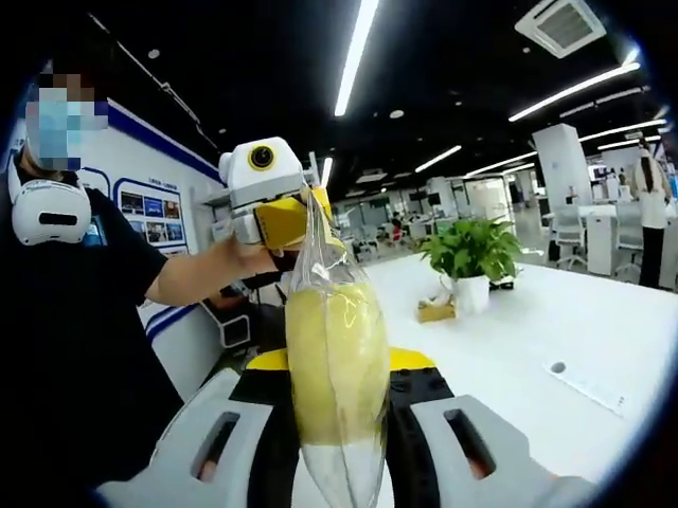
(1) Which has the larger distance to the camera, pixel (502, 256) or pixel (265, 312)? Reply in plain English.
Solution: Given pixel (502, 256) and pixel (265, 312), the farther one from the lens is pixel (265, 312).
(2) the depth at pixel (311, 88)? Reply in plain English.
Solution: Along the camera's viewing axis, pixel (311, 88) is 2.09 m out.
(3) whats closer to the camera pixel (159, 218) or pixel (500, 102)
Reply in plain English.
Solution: Between pixel (159, 218) and pixel (500, 102), the lens is nearest to pixel (159, 218).
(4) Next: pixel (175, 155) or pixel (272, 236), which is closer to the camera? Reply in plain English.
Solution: Weighing pixel (175, 155) against pixel (272, 236) for camera distance, the nearer is pixel (272, 236).
